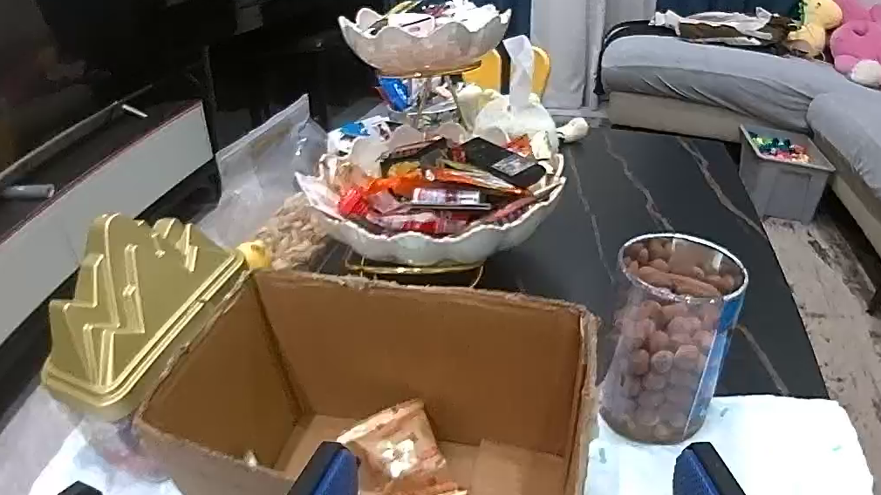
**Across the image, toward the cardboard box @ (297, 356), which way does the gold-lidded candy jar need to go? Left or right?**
left

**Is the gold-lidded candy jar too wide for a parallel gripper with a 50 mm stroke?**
yes

